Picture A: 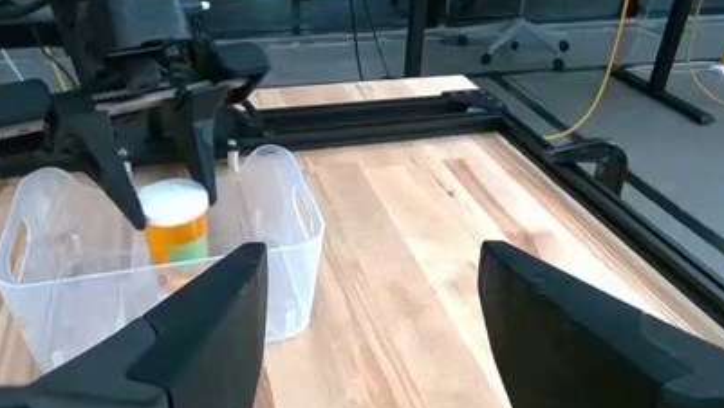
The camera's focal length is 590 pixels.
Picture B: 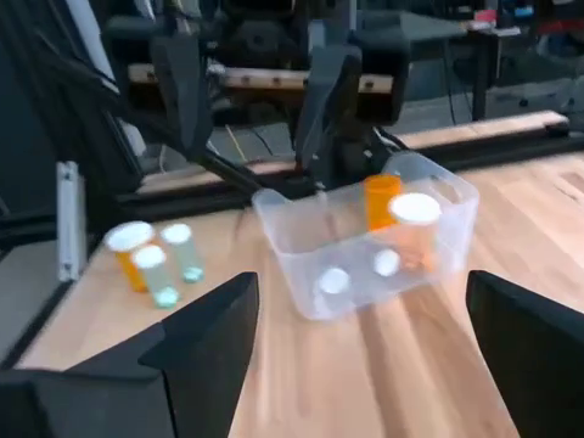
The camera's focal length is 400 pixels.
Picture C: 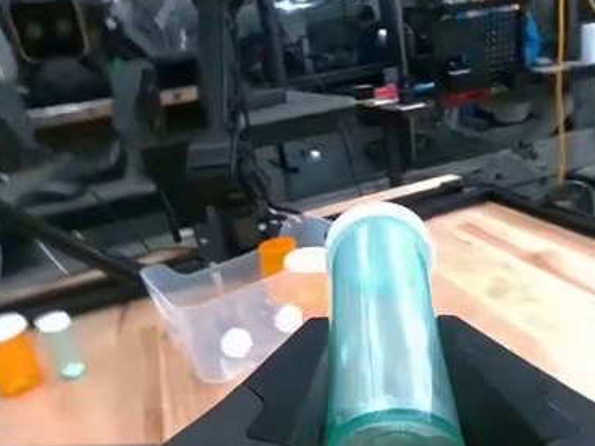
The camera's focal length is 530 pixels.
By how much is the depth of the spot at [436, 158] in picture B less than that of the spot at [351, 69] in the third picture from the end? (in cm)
263 centimetres
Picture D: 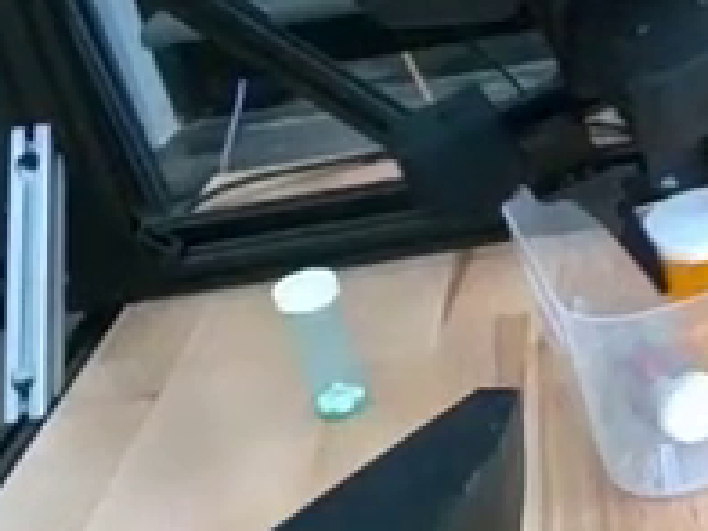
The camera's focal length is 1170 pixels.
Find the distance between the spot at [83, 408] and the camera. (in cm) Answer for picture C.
46 centimetres
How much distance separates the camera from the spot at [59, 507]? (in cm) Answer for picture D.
52 centimetres
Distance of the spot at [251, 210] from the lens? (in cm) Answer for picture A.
50 centimetres
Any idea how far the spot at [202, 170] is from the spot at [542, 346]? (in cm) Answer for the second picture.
67 centimetres
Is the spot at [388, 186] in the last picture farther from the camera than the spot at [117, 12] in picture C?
Yes
